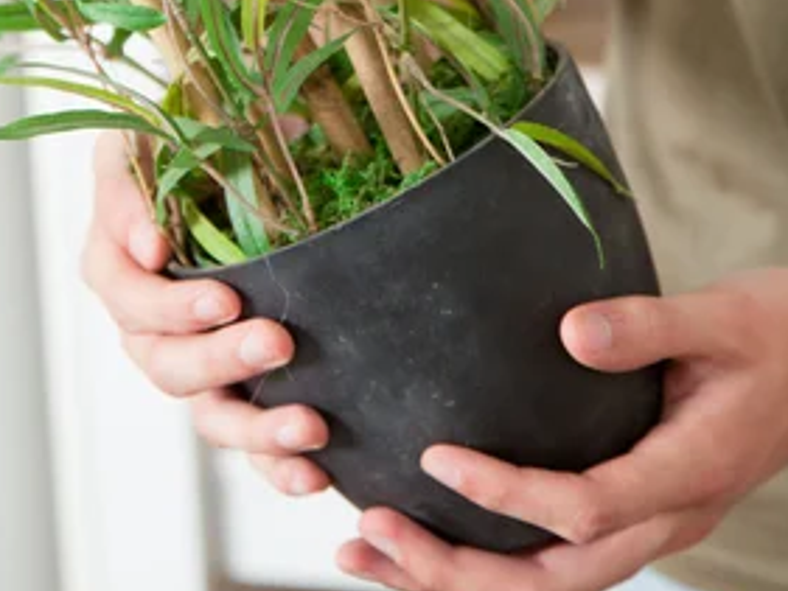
Along the camera's viewing axis, the black ceramic pot is 957 millimetres out.
The estimated depth of the spot at pixel <528, 466> from the camera is 990 millimetres.
The pot rim appears at a camera distance of 937 millimetres.
The 3D distance between the black ceramic pot seen at <461, 326> and the pot rim seen at <399, 194> comes to 56 millimetres.
The range from the camera to the spot at pixel <534, 138> is 945 millimetres.
From the viewpoint of this photo, the spot at pixel <741, 382> is 1024 millimetres away.
Along the camera's viewing axis, the spot at pixel <764, 443> is 1028 millimetres out.
